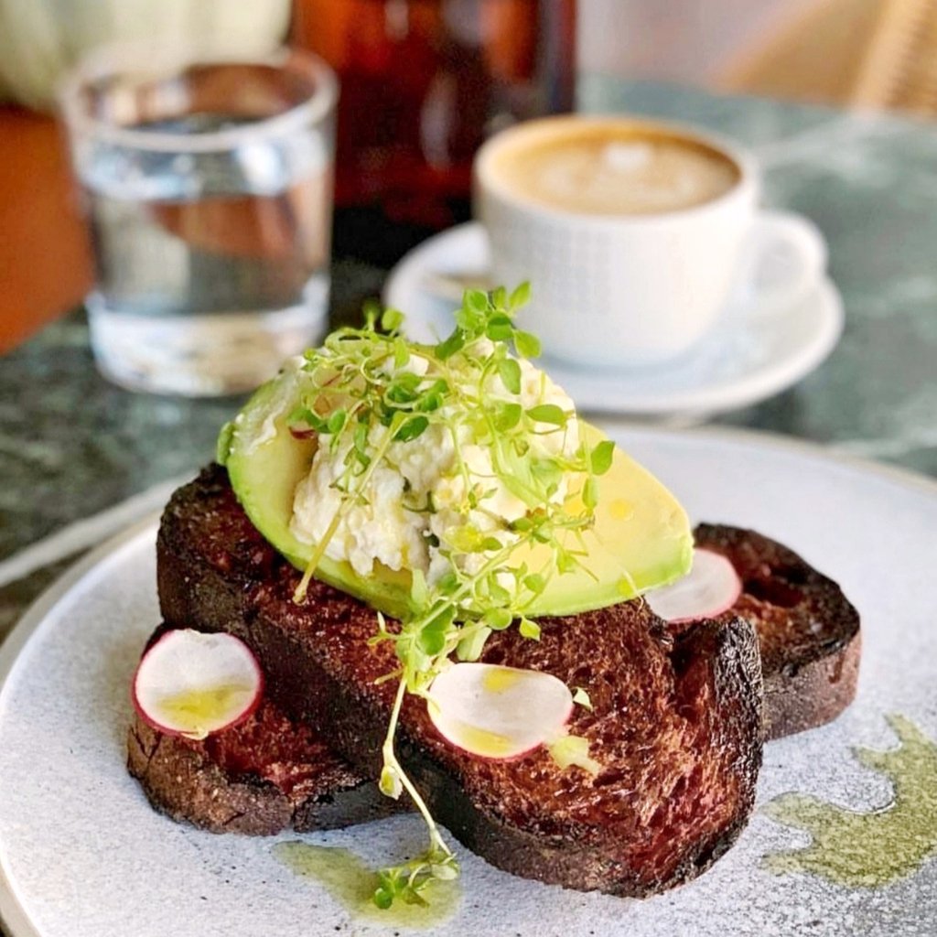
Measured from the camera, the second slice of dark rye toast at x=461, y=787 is 19.3 in away.
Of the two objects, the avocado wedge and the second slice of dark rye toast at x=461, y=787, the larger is the second slice of dark rye toast.
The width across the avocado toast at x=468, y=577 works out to 5.5 in.
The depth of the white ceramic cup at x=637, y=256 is 29.1 in.
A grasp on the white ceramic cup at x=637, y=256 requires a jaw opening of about 4.2 in.
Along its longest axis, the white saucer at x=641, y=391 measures 5.5 in.
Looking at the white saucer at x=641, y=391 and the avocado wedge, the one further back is the white saucer.
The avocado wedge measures 2.3 in across.
